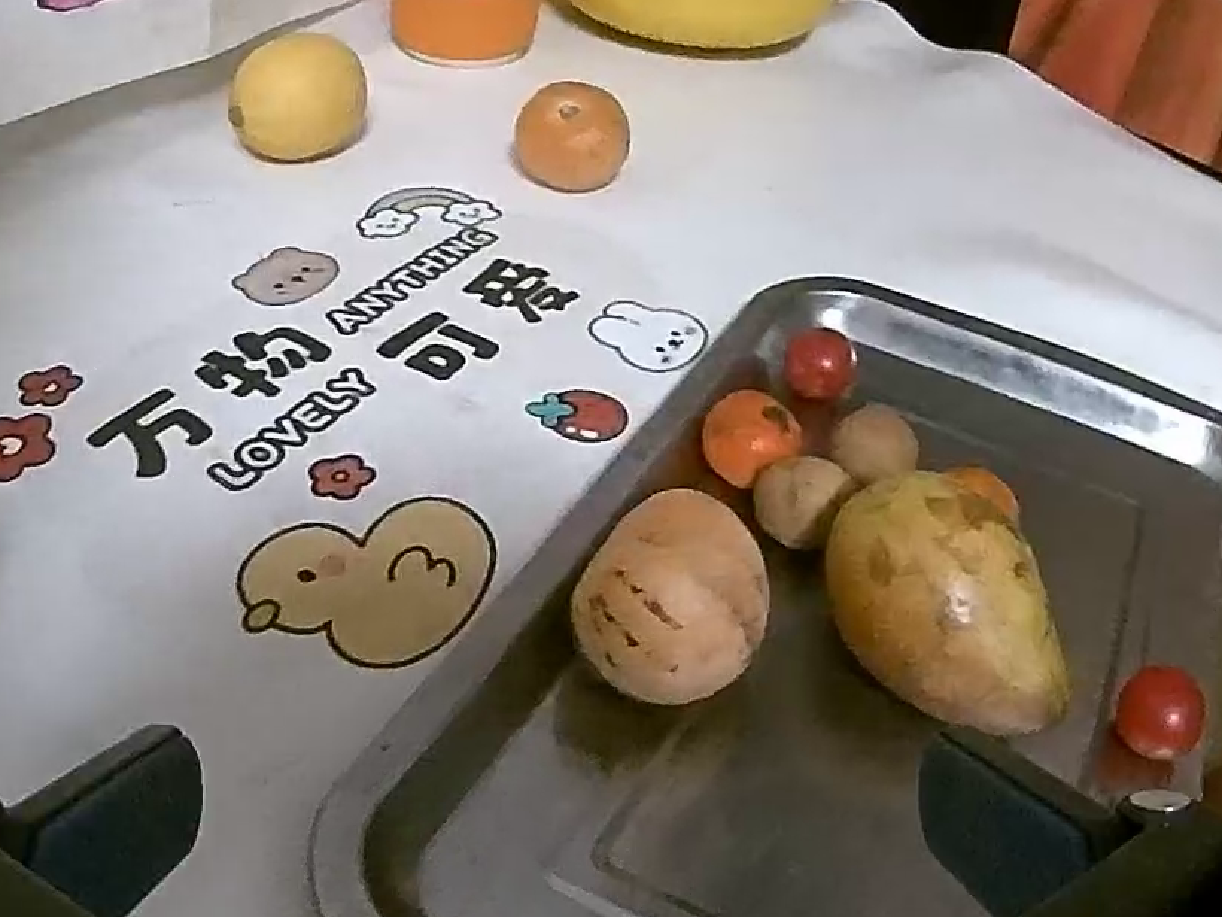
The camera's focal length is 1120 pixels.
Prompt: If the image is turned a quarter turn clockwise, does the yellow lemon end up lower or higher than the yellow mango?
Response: Higher

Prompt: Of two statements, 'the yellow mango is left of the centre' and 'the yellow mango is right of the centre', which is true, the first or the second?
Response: The second

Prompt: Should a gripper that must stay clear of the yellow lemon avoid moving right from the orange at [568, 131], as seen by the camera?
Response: No

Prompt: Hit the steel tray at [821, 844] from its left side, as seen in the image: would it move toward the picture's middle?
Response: No

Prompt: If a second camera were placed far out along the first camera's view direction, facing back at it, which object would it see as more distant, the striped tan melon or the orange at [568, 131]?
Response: The striped tan melon

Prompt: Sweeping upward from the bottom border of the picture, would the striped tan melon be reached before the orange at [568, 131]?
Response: Yes

